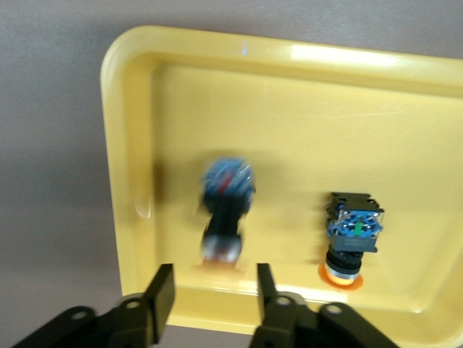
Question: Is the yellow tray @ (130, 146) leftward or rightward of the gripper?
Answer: It's left for the yellow tray.

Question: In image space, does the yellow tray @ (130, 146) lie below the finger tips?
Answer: No.

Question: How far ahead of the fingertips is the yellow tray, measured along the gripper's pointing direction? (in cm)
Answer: Still 5.5 centimeters.

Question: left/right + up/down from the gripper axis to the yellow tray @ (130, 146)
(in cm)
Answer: It's 6.6 centimeters left and 7.6 centimeters up.

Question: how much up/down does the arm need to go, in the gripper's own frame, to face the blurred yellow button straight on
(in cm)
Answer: That's 2.8 centimeters up, gripper frame.

